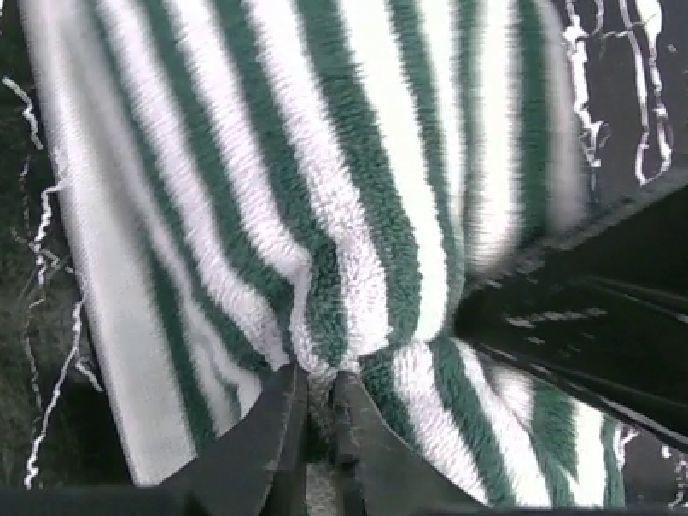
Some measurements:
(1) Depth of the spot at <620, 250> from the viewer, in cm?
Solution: 13.5 centimeters.
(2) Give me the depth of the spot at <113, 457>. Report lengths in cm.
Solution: 17.6 centimeters.
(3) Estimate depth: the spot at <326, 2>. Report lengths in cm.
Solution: 15.1 centimeters.
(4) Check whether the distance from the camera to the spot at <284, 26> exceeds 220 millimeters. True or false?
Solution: False.
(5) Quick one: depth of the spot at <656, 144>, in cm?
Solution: 28.5 centimeters.
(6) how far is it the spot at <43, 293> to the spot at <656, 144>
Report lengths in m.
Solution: 0.245 meters.
